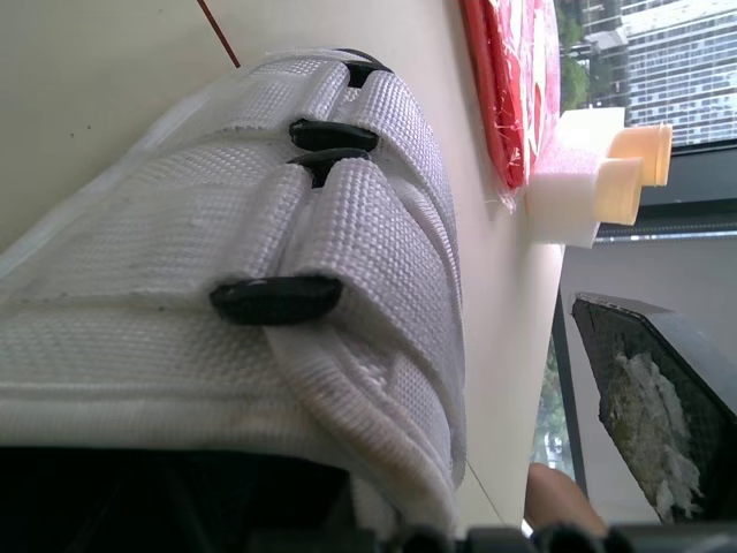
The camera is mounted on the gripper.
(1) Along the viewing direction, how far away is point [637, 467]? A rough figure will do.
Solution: ~0.08 meters.
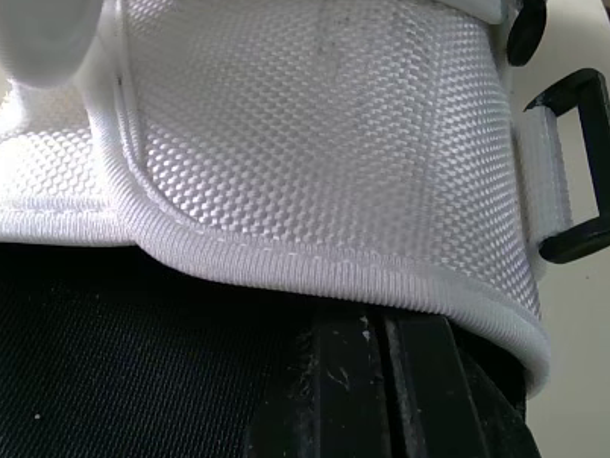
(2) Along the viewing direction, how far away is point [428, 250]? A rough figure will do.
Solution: ~0.09 meters.
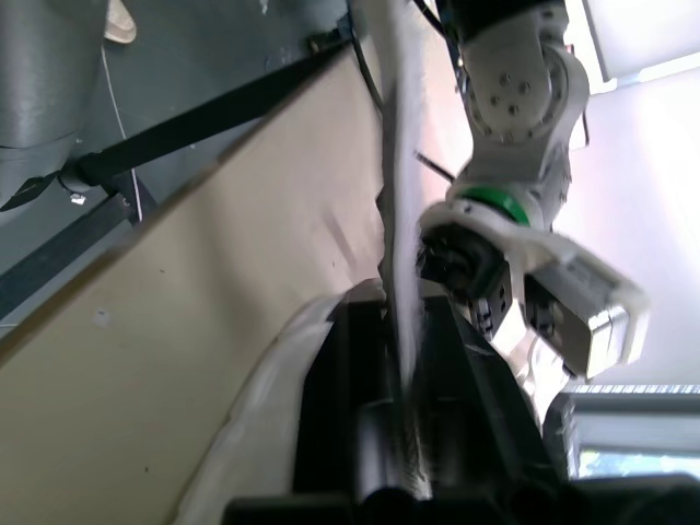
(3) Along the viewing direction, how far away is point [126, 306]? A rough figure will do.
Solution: ~0.14 meters.
